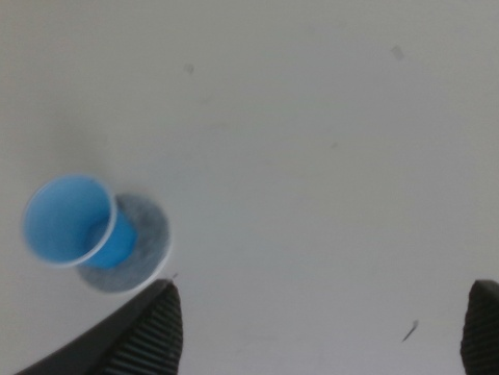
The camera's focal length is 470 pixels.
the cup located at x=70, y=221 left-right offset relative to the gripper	20.5 cm left
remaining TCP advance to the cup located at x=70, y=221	27.1 cm
